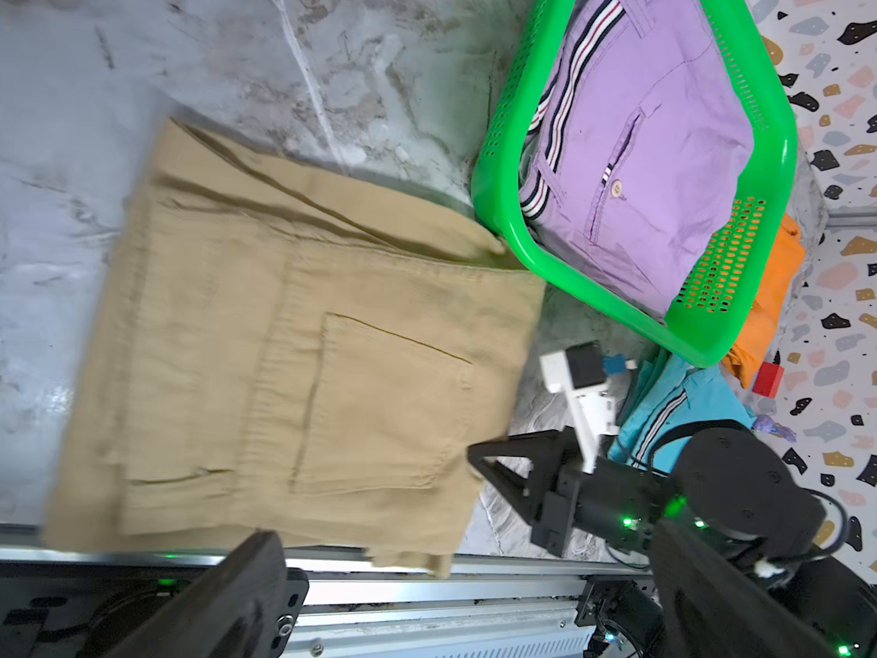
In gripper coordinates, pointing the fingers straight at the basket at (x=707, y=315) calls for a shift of 0.274 m to the right and 0.104 m down.
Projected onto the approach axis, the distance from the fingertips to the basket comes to 0.332 m.
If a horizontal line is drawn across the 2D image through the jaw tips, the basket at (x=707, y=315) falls above it.
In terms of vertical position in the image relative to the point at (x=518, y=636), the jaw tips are further up.
